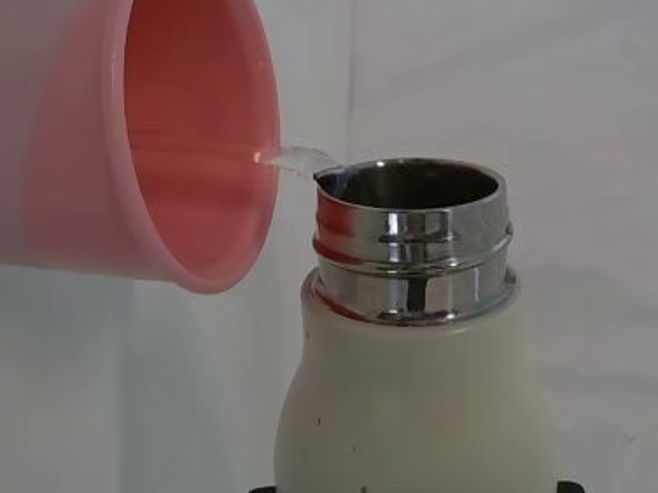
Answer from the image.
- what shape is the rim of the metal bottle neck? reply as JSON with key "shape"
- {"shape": "round"}
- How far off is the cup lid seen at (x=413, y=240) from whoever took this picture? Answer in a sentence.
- I'd say 4.8 in.
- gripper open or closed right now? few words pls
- open, tips wide apart
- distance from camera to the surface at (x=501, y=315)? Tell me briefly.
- About 5.1 in.
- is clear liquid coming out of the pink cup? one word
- Yes
